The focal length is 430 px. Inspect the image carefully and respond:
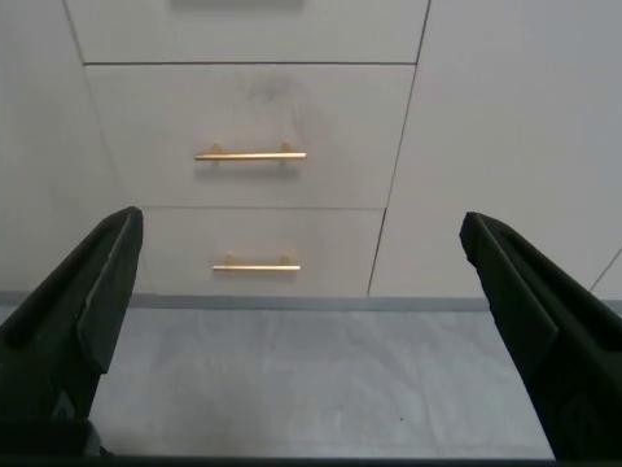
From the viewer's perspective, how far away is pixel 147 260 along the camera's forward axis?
733 mm

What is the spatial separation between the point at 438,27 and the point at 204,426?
65.8 centimetres

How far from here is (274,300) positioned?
82.2 centimetres

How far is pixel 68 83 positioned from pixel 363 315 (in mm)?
613

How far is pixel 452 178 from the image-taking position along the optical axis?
25.34 inches

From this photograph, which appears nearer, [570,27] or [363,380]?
[570,27]

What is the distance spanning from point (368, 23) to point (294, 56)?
8.9 cm

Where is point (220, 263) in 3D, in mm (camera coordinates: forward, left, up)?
(752, 163, -55)

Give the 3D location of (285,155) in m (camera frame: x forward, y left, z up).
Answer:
(0.576, 0.036, 0.107)

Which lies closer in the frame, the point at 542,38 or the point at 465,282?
the point at 542,38

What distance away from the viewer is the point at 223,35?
47.3 cm

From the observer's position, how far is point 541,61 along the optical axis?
525mm

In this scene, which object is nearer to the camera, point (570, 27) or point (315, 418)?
point (570, 27)

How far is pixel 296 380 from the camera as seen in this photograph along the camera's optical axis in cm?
73.3

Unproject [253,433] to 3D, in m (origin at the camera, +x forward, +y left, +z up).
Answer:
(0.681, 0.095, -0.325)

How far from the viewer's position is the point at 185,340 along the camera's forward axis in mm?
762

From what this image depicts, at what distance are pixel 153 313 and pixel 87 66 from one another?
473 mm

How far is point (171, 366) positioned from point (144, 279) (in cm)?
16.8

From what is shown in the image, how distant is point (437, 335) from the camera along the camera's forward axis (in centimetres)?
79.5

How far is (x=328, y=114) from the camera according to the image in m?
0.55

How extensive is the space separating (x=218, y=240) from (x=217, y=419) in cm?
29.6
